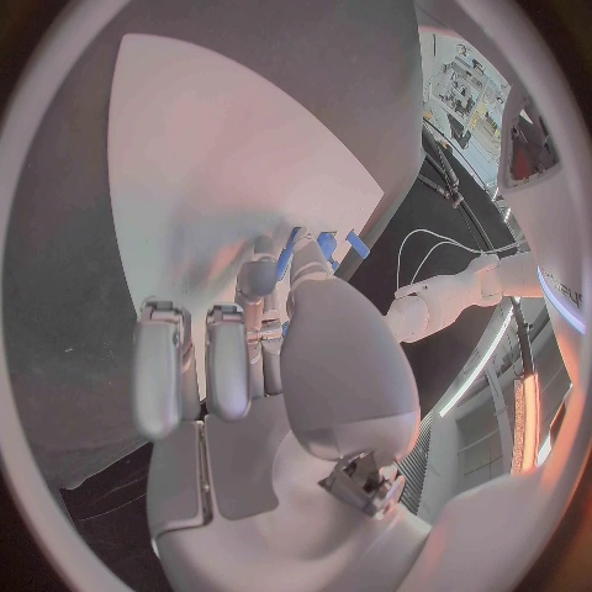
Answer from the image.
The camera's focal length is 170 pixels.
What's the camera depth reading for pixel (317, 185) in centimeters? A rough figure will do. Return JSON.
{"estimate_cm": 13}
Distance, pixel (290, 131) to pixel (317, 185) in centimeters? A rough figure will do. Return JSON.
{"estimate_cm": 6}
Compare the depth of pixel (407, 254) and pixel (337, 173). Which is farther? Return JSON.
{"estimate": "pixel (407, 254)"}
Find the distance between pixel (290, 131) and the camera. I need it in centimeters. A rough figure will do. Return JSON.
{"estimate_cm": 8}
